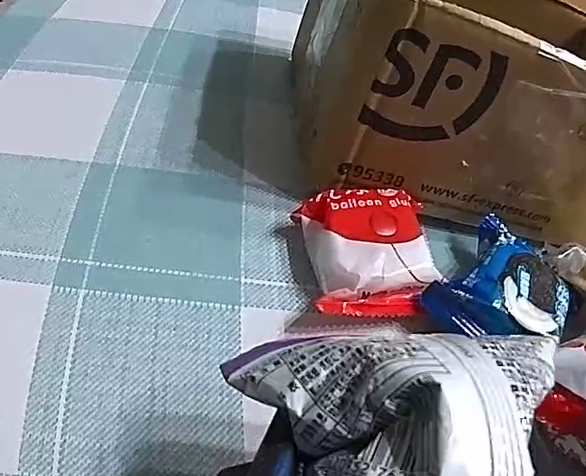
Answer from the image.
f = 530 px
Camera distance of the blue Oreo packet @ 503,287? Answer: ~0.204 m
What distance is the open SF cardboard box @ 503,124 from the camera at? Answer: ~0.222 m
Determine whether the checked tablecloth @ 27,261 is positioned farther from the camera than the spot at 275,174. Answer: no
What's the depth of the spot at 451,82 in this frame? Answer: ~0.209 m
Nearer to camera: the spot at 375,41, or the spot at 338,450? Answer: the spot at 338,450
